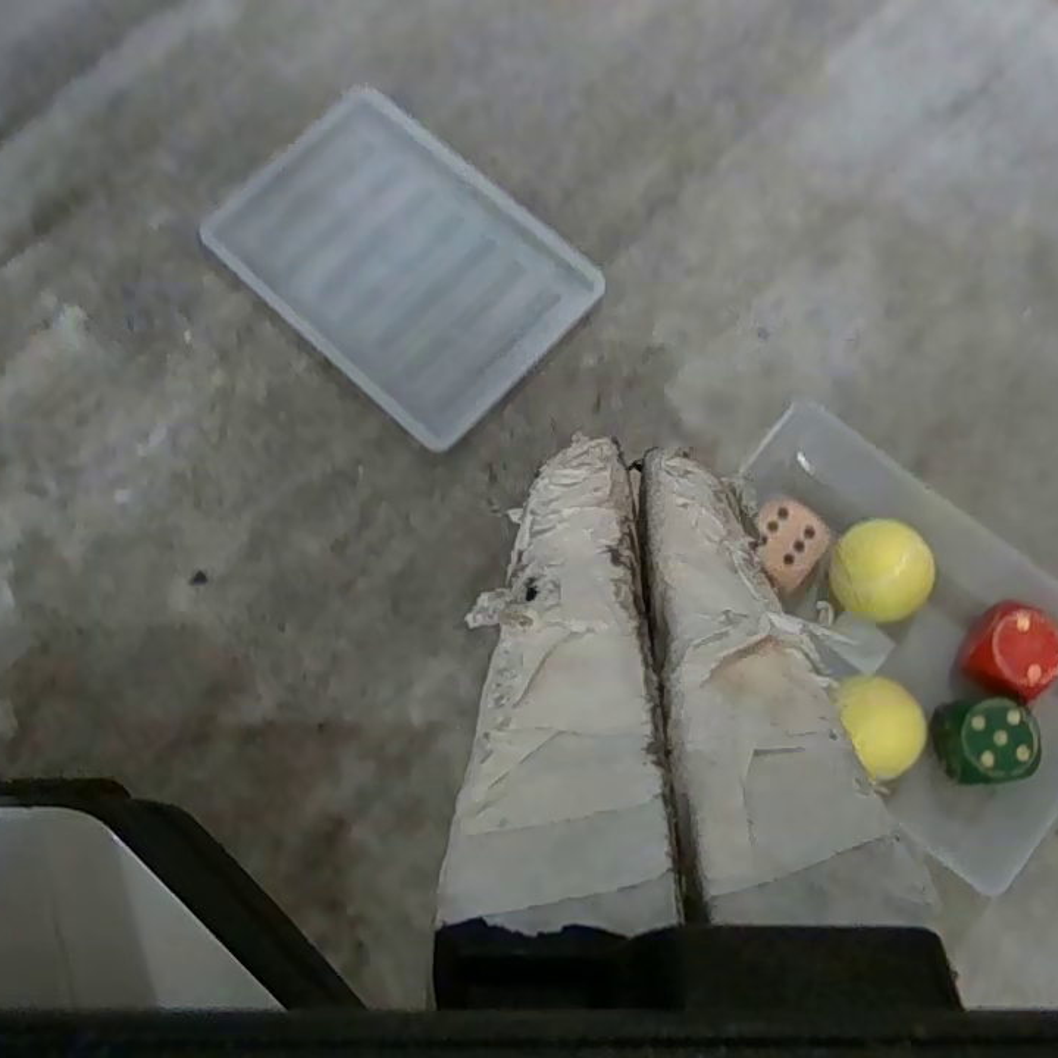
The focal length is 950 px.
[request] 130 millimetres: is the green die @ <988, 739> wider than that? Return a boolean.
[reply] false
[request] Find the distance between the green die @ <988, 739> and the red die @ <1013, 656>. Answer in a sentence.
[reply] The segment joining the green die @ <988, 739> and the red die @ <1013, 656> has a length of 54 millimetres.
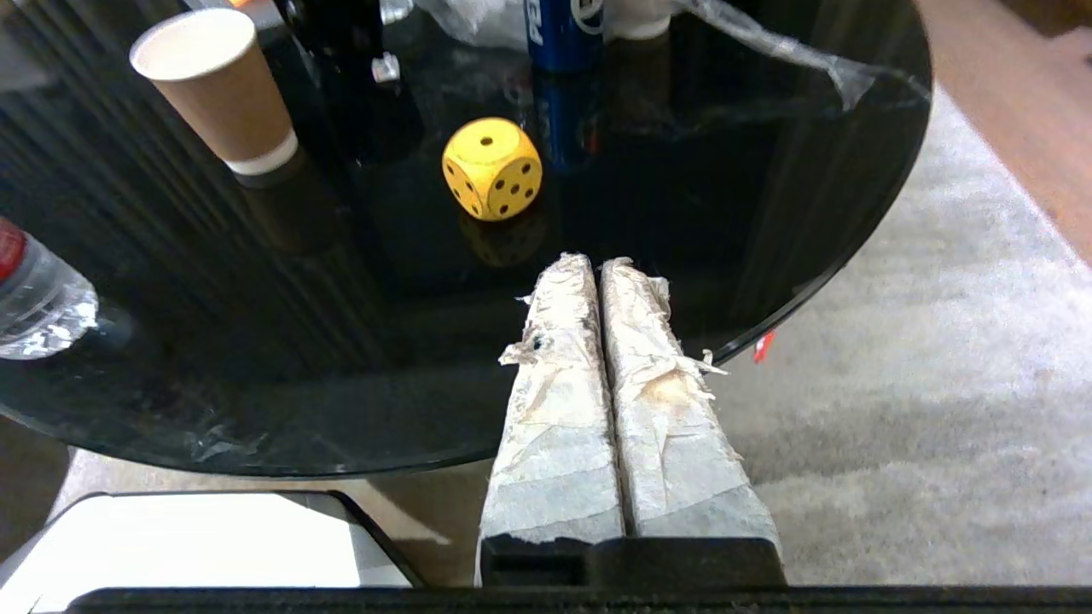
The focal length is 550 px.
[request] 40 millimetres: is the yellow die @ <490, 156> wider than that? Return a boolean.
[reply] true
